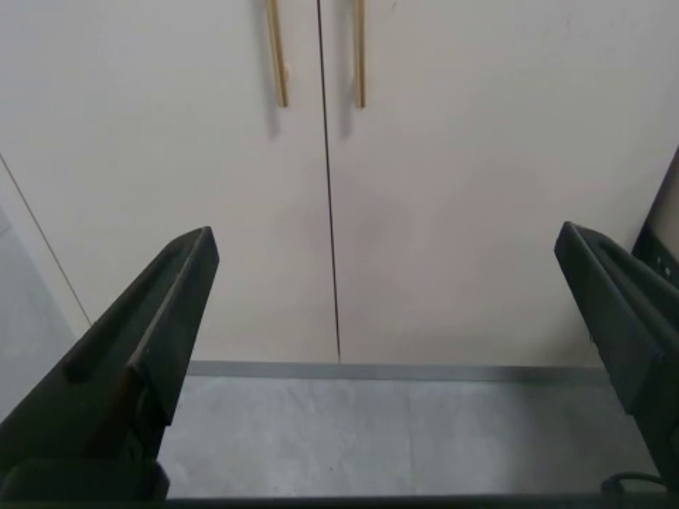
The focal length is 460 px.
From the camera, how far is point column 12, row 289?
Around 625mm.
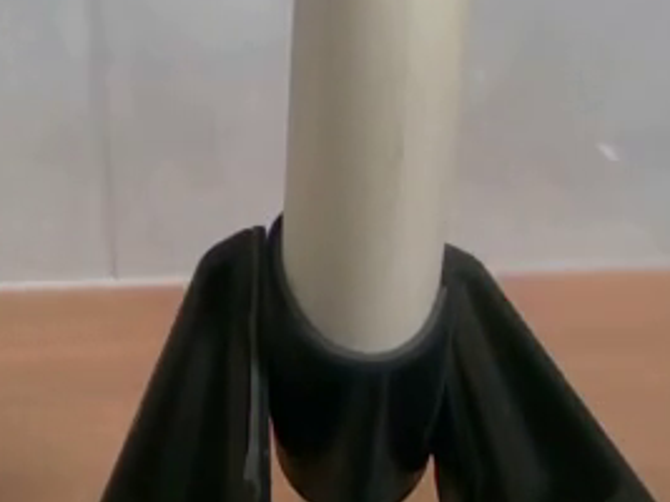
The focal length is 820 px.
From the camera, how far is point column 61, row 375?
Around 572mm.
